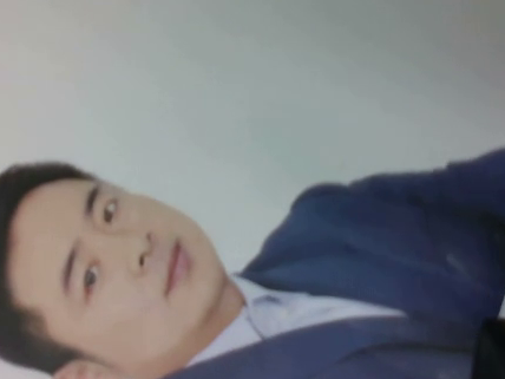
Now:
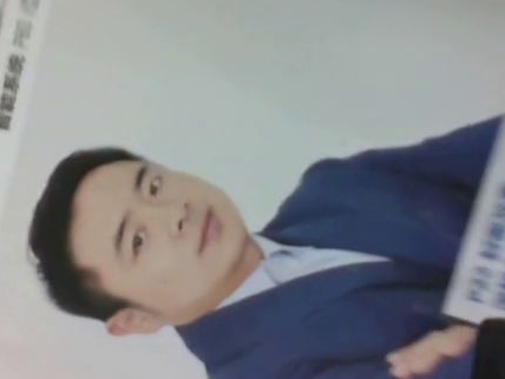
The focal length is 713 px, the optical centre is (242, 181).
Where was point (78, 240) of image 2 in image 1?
[18, 274]
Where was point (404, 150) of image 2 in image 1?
[424, 175]
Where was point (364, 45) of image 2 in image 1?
[374, 37]
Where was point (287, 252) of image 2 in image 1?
[274, 298]
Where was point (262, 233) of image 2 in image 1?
[243, 274]
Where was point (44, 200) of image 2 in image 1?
out of view
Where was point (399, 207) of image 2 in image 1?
[417, 247]
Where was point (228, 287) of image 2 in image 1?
[201, 339]
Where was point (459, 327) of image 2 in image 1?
out of view
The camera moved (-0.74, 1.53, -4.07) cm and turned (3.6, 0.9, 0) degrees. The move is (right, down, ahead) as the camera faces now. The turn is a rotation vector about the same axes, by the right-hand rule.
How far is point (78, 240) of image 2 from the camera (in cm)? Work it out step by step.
Match in image 1: (18, 274)
Lens distortion: small
Without the rotation = (18, 274) rotated by (-3.6, -0.9, 0) degrees = (3, 321)
Disparity in y = 321 - 240 = 81 px
Pixels from centre = 321 - 181 = 140 px
Depth = (focal length * move down - pixels from centre * move ahead) / disparity = (713 * 1.53 - 140 * (-4.07)) / 81 = (1090.89 - (-569.8)) / 81 = 1660.69 / 81 = 20.5 cm
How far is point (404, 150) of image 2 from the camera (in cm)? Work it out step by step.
Match in image 1: (424, 175)
Lens distortion: small
Without the rotation = (424, 175) rotated by (-3.6, -0.9, 0) degrees = (412, 220)
Disparity in y = 220 - 150 = 70 px
Pixels from centre = 220 - 181 = 39 px
Depth = (focal length * move down - pixels from centre * move ahead) / disparity = (713 * 1.53 - 39 * (-4.07)) / 70 = (1090.89 - (-158.73)) / 70 = 1249.62 / 70 = 17.9 cm
